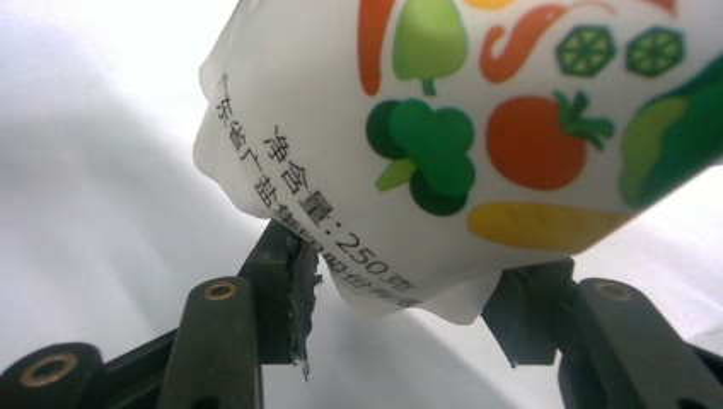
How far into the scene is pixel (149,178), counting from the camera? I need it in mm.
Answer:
approx. 162 mm
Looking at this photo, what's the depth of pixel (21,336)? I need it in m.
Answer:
approx. 0.11 m
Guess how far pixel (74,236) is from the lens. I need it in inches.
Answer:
approx. 5 in
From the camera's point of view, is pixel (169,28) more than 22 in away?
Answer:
no
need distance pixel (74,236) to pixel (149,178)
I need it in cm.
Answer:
approx. 4 cm
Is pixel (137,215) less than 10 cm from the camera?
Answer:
no
